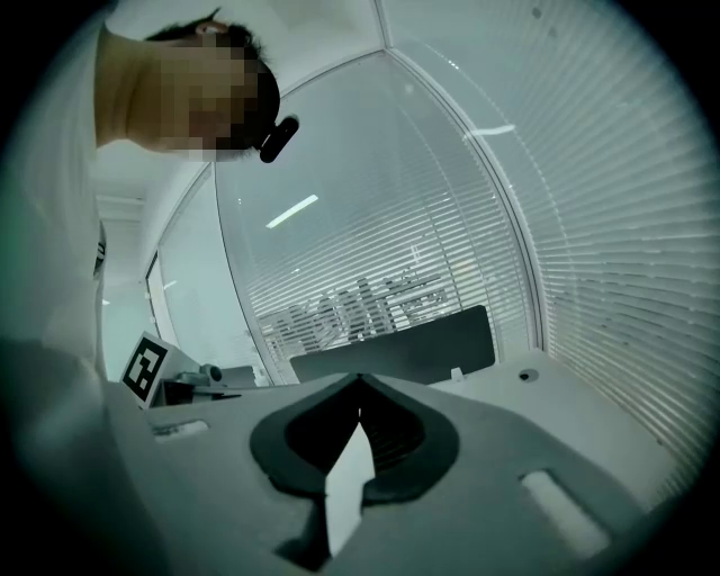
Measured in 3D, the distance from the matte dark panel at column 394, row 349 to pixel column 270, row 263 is 0.61 meters.
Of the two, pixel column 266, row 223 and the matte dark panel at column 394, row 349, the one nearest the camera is the matte dark panel at column 394, row 349.
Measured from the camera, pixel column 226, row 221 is 0.74 meters away.
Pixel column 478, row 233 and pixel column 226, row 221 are 1.16 meters apart.
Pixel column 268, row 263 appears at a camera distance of 0.69 meters.
